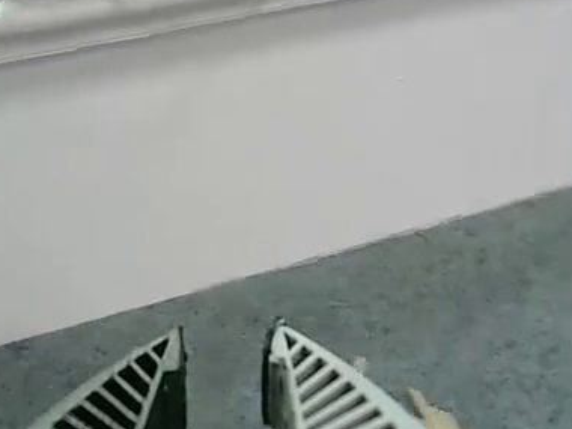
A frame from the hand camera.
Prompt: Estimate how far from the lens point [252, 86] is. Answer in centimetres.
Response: approx. 47.4 cm

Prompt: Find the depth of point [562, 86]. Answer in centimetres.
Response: approx. 59.6 cm

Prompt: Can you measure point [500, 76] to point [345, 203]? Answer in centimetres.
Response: approx. 15.5 cm

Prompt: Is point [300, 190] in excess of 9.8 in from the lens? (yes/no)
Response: yes

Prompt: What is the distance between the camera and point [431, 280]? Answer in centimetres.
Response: approx. 58.2 cm

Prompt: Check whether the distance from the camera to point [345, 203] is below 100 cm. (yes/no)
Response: yes

